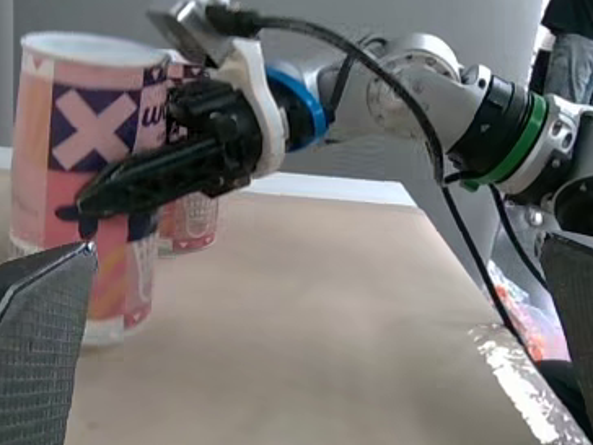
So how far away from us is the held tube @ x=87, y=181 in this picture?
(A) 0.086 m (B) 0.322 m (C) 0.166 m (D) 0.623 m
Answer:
B
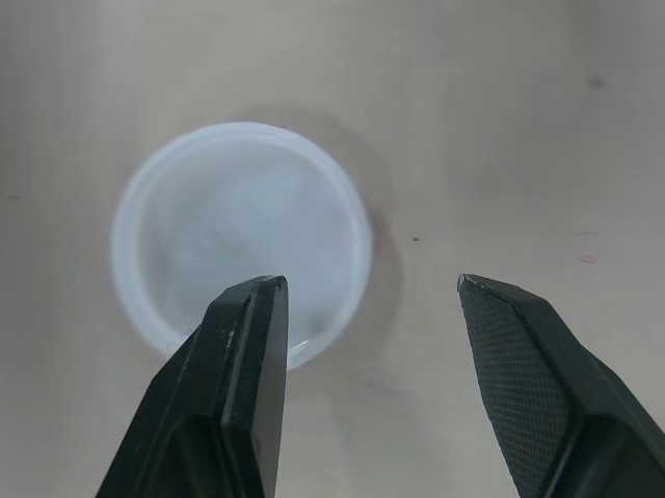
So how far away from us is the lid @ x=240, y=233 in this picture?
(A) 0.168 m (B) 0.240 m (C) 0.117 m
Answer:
C
